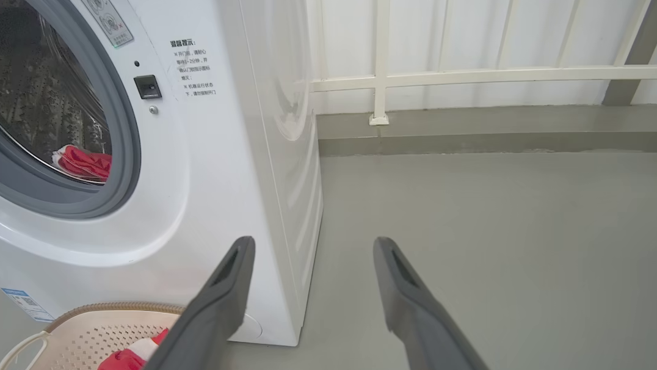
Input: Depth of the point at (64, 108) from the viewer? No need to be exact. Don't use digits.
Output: Fifty-three centimetres.
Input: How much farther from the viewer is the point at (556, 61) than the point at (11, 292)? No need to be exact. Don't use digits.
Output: Fifty-three centimetres.
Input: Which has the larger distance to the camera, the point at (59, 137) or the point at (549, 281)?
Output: The point at (549, 281).
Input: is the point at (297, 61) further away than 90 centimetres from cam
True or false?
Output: False.
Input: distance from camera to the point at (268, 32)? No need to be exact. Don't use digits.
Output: Thirty-three centimetres.
